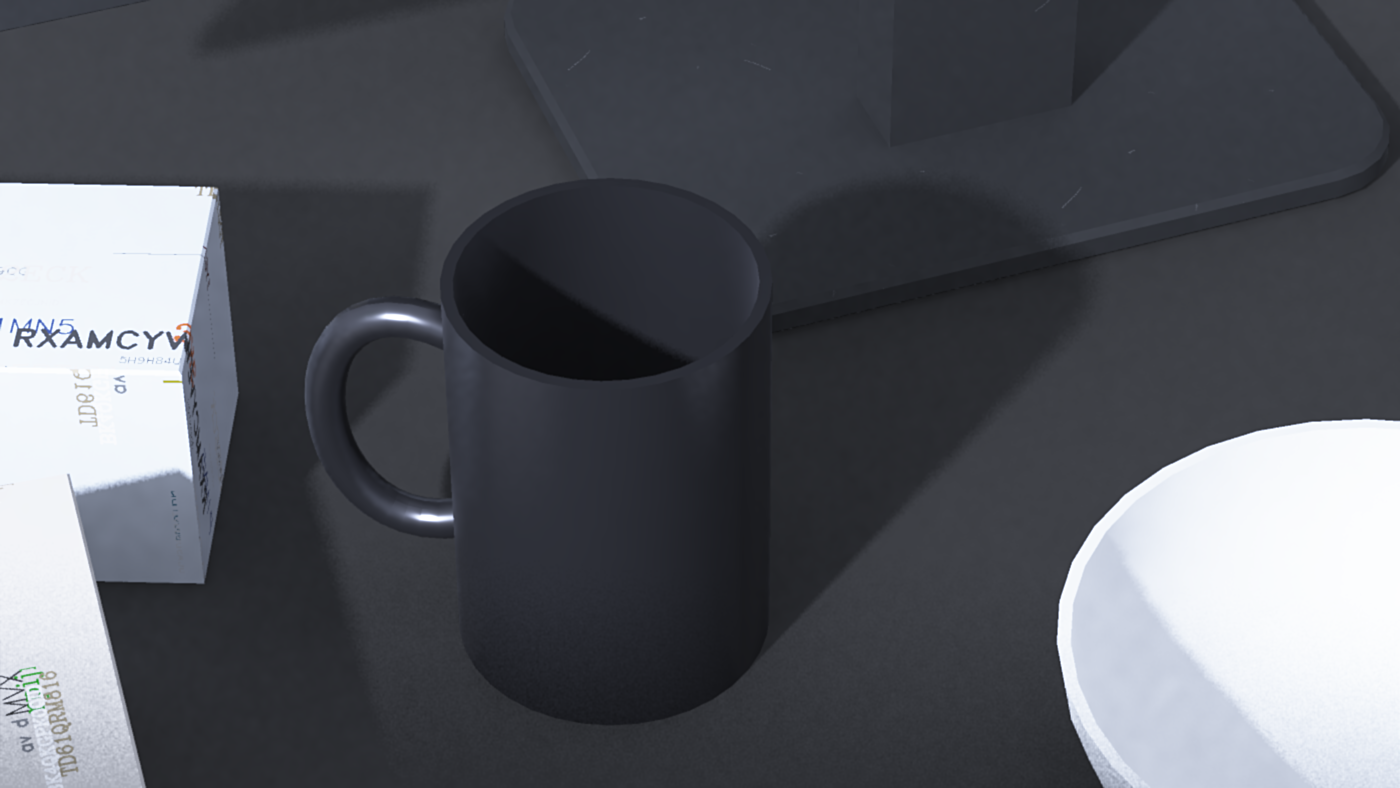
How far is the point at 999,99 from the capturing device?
119.8cm

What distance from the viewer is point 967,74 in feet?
3.898

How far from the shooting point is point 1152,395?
3.709 ft

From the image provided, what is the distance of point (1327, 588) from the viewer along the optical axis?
1.048 meters

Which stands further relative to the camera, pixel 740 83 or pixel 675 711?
pixel 740 83

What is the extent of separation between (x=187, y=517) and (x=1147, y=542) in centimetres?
23.7

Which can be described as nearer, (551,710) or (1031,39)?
(551,710)

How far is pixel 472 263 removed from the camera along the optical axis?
39.95 inches

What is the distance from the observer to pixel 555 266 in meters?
1.038

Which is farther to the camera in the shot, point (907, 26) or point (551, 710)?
point (907, 26)

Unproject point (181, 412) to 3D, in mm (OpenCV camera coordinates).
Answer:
(-126, 4, 1039)

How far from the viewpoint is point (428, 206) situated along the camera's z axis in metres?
1.192

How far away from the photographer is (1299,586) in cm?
104.7

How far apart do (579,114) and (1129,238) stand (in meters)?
0.159

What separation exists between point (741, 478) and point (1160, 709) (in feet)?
0.377

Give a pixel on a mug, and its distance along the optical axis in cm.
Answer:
(585, 475), 98.7 cm

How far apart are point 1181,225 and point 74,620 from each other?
0.357 m

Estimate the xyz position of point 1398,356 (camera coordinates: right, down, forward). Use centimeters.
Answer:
(18.6, -1.0, 114.2)
